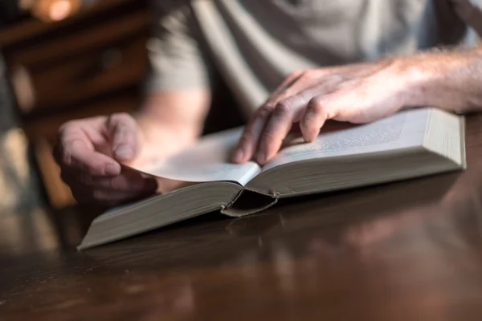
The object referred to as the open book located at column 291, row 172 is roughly 27.2 cm long.
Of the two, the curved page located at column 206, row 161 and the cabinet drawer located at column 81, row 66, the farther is the cabinet drawer.
